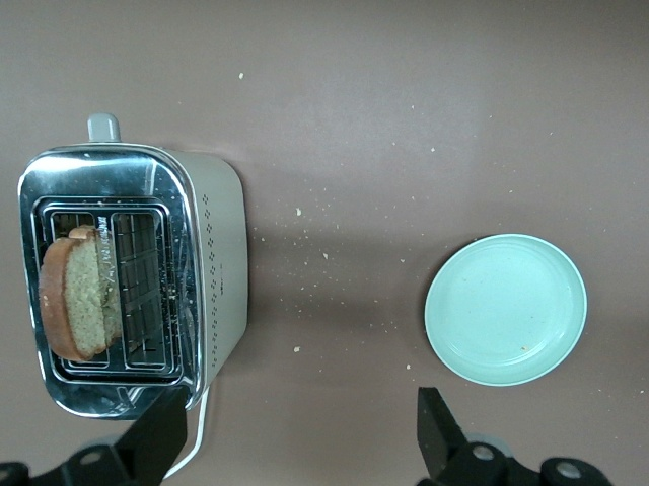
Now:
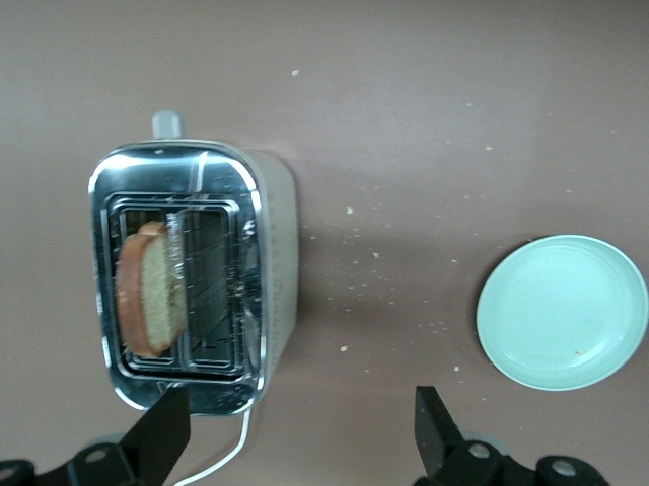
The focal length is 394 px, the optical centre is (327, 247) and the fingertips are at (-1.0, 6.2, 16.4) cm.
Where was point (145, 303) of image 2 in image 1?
[72, 306]
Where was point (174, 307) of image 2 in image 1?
[109, 310]
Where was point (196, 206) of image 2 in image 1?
[127, 209]
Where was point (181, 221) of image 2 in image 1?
[112, 224]
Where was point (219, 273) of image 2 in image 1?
[158, 276]
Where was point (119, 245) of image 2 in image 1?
[46, 249]
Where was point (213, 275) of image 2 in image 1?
[155, 278]
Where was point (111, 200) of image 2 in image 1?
[40, 204]
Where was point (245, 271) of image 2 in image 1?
[179, 273]
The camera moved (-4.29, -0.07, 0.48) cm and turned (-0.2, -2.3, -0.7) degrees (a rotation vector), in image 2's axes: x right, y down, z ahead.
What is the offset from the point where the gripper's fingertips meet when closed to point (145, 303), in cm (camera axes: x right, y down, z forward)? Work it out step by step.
In image 1: (72, 306)
Lens distortion: small
Corrected for the turn = (72, 306) rotated by (0.2, 2.3, 0.7) degrees = (93, 300)
Disparity in x = 93 − 145 = -52 px
Pixels from centre = 93 − 327 = -234 px
Depth = (focal length × move right − pixels from centre × move ahead) / disparity = (394 × (-4.29) − (-234) × 0.48) / (-52) = (-1690.26 − (-112.32)) / (-52) = -1577.94 / (-52) = 30.3 cm
Right of the camera = (x − centre x) × depth / focal length = (145 − 327) × 30.3 / 394 = -14.0 cm
Down from the camera = (y − centre y) × depth / focal length = (303 − 247) × 30.3 / 394 = 4.3 cm
From the fingertips = (right, down, depth) − fingertips = (-14.0, 4.3, 30.3) − (-1.0, 6.2, 16.4) = (-13.0, -1.9, 13.9) cm
Is that point where the fingertips would close? no
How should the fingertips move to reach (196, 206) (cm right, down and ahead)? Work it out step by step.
In image 1: (127, 209)
Lens distortion: small
Corrected for the turn = (127, 209) rotated by (0.2, 2.3, 0.7) degrees = (147, 206)
Disparity in x = 147 − 196 = -49 px
Pixels from centre = 147 − 327 = -180 px
Depth = (focal length × move right − pixels from centre × move ahead) / disparity = (394 × (-4.29) − (-180) × 0.48) / (-49) = (-1690.26 − (-86.4)) / (-49) = -1603.86 / (-49) = 32.7 cm
Right of the camera ≈ -11.0 cm
Down from the camera ≈ -3.5 cm
From the fingertips = (right, down, depth) − fingertips = (-11.0, -3.5, 32.7) − (-1.0, 6.2, 16.4) = (-10.0, -9.7, 16.3) cm
Is that point where the fingertips would close? no
